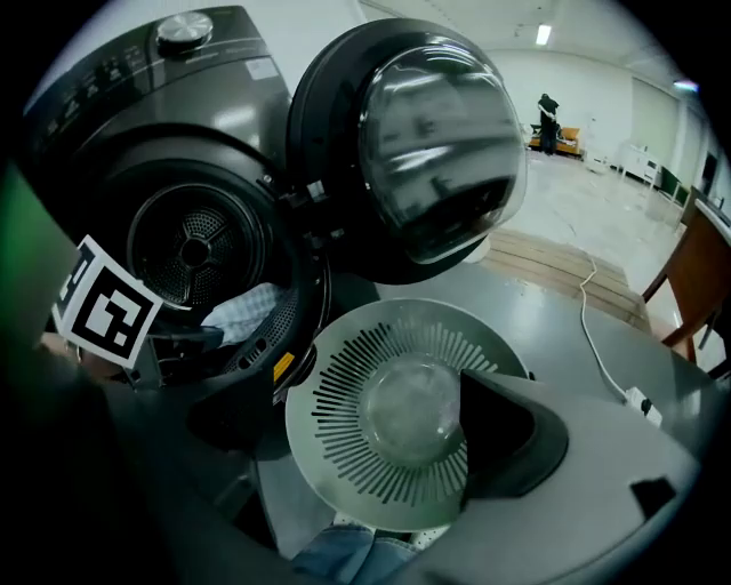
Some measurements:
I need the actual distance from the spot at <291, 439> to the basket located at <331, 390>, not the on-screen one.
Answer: 149 mm
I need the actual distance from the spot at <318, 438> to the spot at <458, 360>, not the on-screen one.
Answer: 322 mm
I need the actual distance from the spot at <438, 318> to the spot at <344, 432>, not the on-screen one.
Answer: 315 mm
